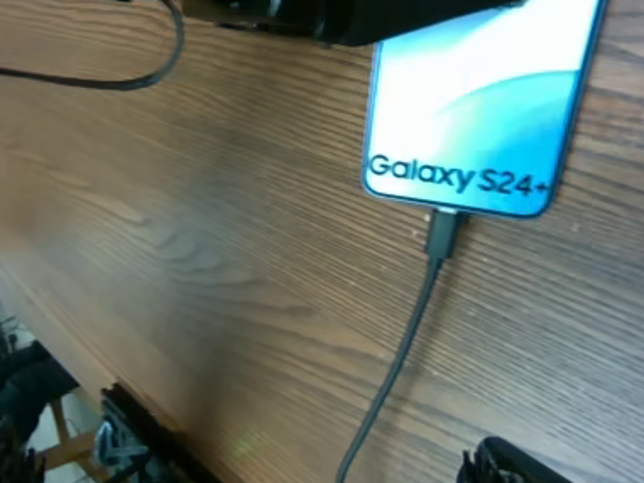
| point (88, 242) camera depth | 52.1 cm |
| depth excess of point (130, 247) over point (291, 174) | 14.5 cm |
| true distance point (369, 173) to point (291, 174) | 6.1 cm |
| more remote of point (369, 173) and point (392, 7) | Point (369, 173) |
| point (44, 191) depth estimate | 56.4 cm |
